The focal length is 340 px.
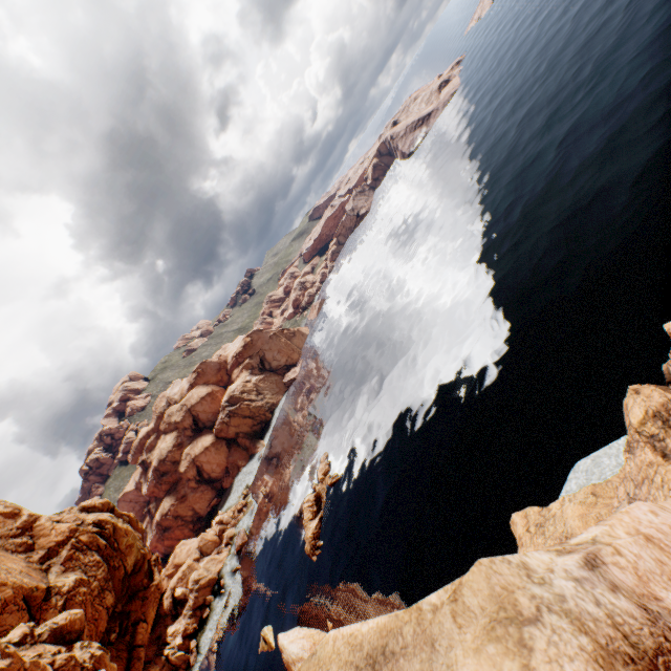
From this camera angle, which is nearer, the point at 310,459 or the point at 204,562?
the point at 310,459

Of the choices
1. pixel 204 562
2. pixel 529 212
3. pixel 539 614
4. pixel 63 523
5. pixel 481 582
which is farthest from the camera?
pixel 204 562

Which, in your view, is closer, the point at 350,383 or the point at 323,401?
the point at 350,383

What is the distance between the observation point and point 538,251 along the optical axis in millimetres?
42344

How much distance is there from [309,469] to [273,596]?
66.5 feet

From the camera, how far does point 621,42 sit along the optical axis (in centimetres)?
5047

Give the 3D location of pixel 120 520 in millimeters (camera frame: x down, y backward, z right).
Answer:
(24906, -45156, -28999)

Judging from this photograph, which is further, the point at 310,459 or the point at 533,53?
the point at 533,53

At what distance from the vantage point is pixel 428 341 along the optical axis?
5328 centimetres

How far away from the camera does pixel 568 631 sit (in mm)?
3445

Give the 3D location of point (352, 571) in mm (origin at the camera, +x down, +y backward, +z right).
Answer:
(28914, -41031, 2116)

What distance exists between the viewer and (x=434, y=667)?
4.06m

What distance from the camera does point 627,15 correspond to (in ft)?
173

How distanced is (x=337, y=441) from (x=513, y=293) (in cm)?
3879

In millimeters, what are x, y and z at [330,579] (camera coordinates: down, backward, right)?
(31810, -43781, -616)

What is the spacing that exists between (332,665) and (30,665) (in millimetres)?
28573

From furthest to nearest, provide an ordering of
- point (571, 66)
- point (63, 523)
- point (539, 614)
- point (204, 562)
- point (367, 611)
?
point (204, 562) > point (571, 66) > point (63, 523) > point (367, 611) > point (539, 614)

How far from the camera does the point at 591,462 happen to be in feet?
82.2

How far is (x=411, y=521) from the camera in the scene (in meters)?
37.2

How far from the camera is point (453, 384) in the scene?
43.1 metres

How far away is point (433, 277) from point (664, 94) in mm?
35365

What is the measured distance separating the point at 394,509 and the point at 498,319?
87.3 ft

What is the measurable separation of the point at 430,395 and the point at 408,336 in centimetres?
1616
